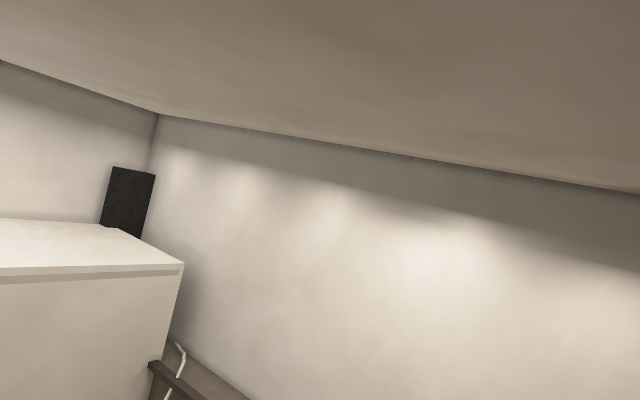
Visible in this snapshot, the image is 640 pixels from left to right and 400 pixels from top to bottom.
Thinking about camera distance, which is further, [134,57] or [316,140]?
[316,140]

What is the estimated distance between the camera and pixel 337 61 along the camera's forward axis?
63.2 centimetres

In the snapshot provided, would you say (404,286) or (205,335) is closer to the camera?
(404,286)

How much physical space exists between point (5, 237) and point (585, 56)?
78.71 inches

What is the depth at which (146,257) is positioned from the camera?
71.28 inches

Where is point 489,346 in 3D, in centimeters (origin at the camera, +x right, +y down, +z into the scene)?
(55.4, 47.9, 124.7)

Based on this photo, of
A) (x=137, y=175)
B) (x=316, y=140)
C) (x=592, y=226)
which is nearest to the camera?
(x=592, y=226)

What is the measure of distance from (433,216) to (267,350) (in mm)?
969

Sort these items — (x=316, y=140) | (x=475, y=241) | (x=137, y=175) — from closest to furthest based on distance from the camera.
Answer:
1. (x=475, y=241)
2. (x=316, y=140)
3. (x=137, y=175)

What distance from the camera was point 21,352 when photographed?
54.33 inches

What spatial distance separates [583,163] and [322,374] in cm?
121.4

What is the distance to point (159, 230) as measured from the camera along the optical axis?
7.502 feet

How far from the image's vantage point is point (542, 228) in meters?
1.205

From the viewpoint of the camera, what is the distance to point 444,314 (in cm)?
133.6

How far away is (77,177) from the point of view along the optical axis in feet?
6.966

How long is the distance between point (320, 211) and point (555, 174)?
35.15 inches

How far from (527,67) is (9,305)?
65.39 inches

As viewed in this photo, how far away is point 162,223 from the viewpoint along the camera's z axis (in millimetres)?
2279

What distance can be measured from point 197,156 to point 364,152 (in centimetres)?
106.2

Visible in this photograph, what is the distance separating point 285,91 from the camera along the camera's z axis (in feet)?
3.083

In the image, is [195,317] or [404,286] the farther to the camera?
[195,317]

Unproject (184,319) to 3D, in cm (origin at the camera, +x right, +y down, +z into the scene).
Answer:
(-73.6, 64.9, 207.2)

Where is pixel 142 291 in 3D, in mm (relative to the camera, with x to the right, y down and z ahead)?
(-802, 413, 1724)
